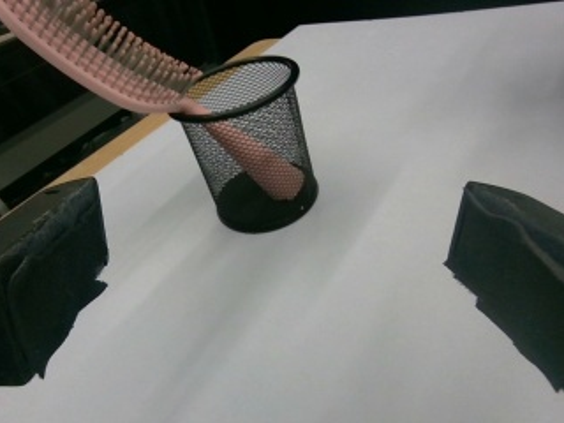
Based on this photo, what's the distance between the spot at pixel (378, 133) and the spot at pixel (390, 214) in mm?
around 108 mm
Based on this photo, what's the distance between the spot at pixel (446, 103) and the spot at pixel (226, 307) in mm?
around 275 mm
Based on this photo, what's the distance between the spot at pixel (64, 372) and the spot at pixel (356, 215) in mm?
around 216 mm
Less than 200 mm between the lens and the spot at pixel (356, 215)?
no
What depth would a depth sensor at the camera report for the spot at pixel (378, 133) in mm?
around 351 mm
